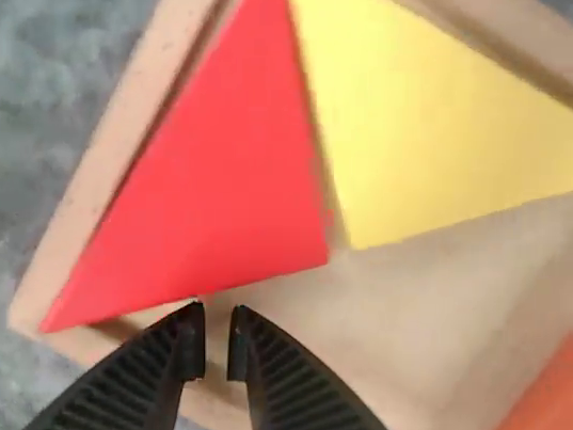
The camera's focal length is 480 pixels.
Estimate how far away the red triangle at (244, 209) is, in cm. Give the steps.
True size ≈ 4.9 cm
Opposite edges: (147, 148), (326, 261)
Apparent size = √((326 - 147)² + (261 - 148)²) = 212 px
Depth = focal length · true size / apparent size = 480 · 4.9 / 212 = 11.1 cm
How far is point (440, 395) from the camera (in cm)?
12.8
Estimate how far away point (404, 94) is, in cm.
10.4
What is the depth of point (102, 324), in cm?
12.6
